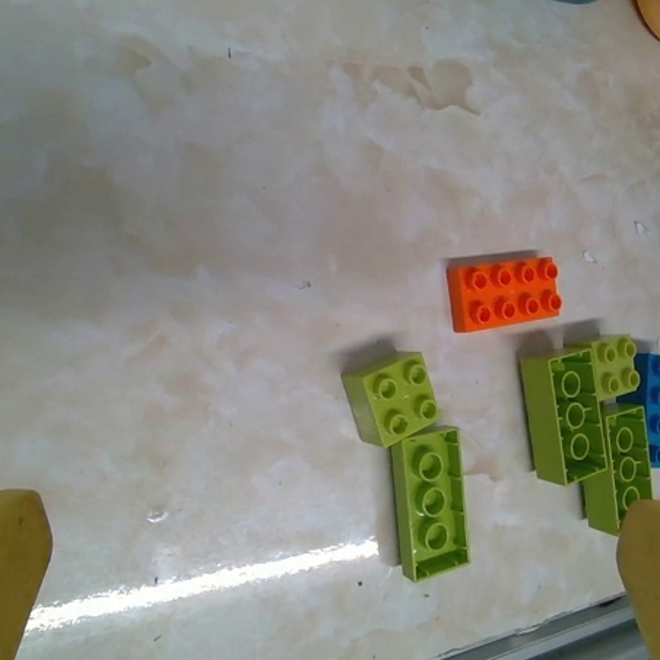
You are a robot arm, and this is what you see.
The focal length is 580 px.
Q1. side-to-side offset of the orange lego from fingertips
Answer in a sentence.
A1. Seen from the wrist camera, the orange lego is offset from the fingertips by 84 millimetres to the right.

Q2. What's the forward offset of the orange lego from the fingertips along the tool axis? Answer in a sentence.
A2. In the pointing direction, the distance still to close between the jaws and the orange lego is 192 millimetres.

